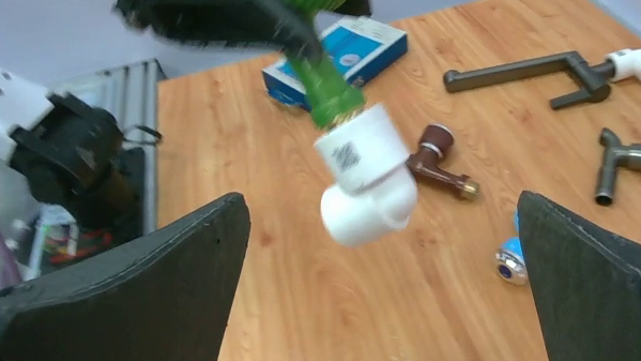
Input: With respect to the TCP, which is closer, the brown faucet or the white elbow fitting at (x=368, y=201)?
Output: The white elbow fitting.
